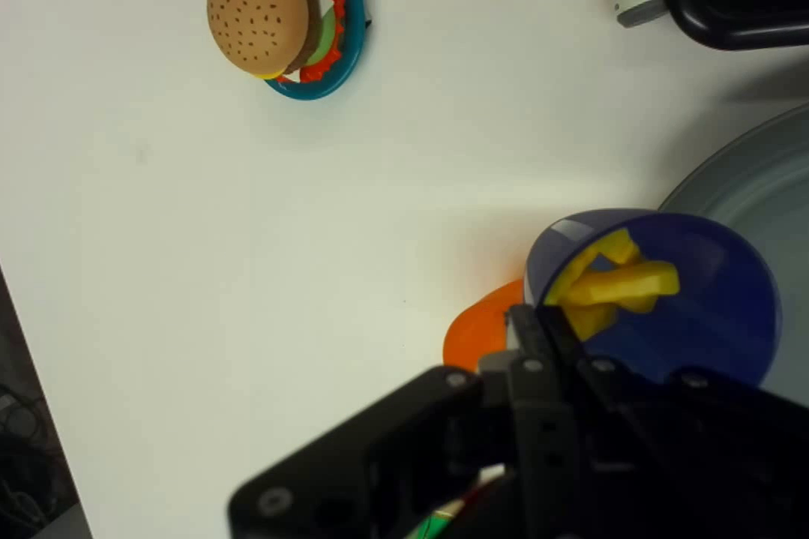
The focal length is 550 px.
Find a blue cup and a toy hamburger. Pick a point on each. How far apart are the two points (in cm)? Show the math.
Blue cup: pixel (711, 327), depth ~ 18.9 cm
Toy hamburger: pixel (291, 40), depth ~ 31.6 cm
Difference across the image ~ 23.3 cm
Depth difference = 31.6 - 18.9 = 12.7 cm
Distance = sqrt(difference across the image**2 + depth difference**2) = sqrt(23.3**2 + 12.7**2) = 26.5 cm
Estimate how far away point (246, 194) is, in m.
0.44
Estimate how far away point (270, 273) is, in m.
0.46
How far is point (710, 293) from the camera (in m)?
0.19
